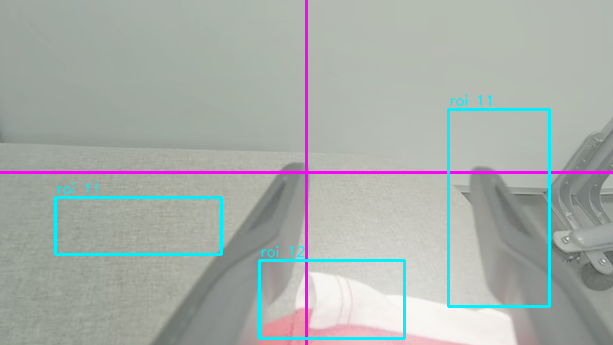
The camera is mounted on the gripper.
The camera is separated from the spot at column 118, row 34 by 0.51 m.
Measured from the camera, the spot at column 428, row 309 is 0.20 m away.
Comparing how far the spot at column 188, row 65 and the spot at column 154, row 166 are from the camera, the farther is the spot at column 188, row 65.
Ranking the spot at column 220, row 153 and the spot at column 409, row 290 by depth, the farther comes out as the spot at column 220, row 153.
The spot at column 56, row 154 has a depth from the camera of 0.29 m.
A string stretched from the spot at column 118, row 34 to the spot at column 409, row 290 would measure 0.44 m.
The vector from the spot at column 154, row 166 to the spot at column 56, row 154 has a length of 0.06 m.
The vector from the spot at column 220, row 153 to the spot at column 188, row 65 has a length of 0.27 m.
